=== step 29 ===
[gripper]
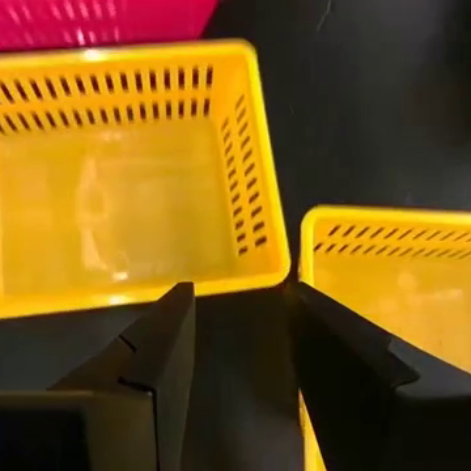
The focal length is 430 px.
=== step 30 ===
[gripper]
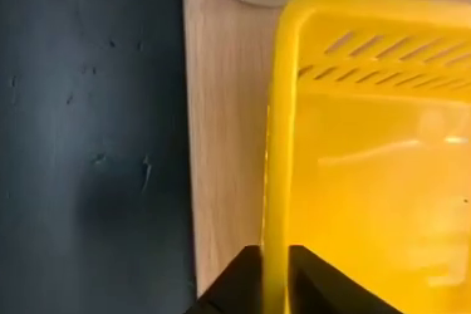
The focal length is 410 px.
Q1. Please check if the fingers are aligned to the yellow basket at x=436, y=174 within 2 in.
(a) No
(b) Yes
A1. a

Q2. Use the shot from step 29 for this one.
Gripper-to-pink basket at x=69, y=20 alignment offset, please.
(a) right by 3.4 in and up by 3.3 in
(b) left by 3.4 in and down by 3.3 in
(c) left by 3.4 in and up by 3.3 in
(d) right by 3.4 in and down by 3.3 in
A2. c

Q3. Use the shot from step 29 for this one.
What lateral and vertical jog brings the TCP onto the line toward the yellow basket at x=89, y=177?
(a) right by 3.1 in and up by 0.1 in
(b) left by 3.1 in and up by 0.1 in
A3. b

